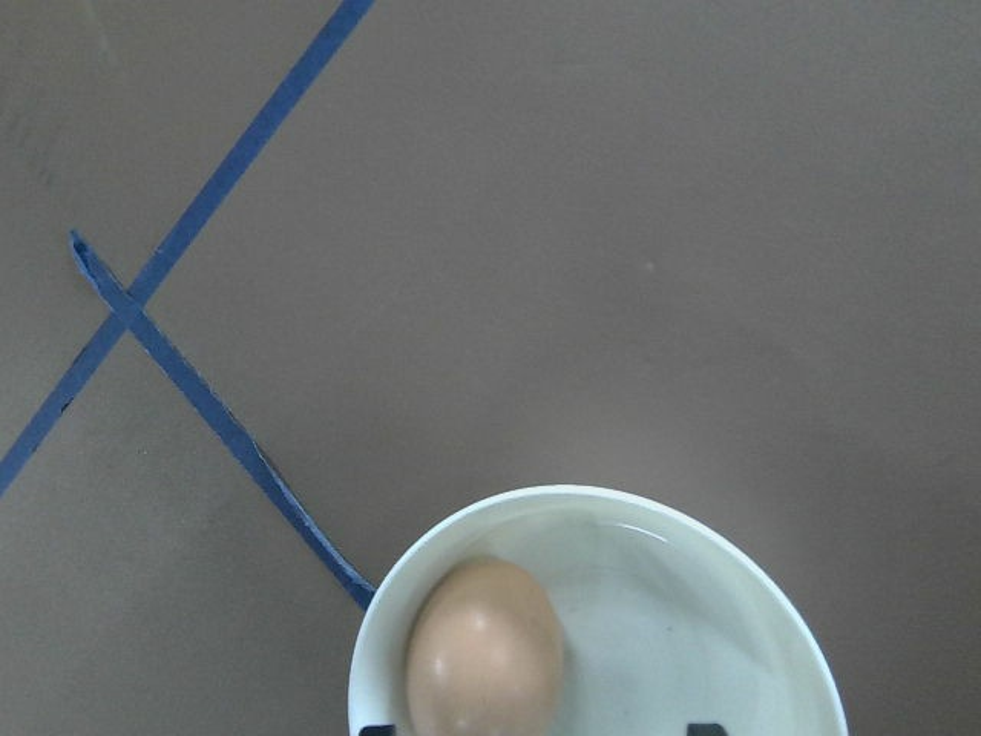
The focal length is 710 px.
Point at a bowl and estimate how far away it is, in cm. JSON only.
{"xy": [721, 568], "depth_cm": 20.3}
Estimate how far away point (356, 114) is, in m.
0.246
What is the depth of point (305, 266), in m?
0.252
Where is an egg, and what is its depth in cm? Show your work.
Position in the image: (482, 652)
Opposite edges: (408, 646), (563, 646)
Size in the image = 563 - 408 = 155 px
Actual size ~ 4.3 cm
Distance = focal length * actual size / size in the image = 710 * 4.3 / 155 = 19.7 cm
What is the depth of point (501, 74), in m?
0.230
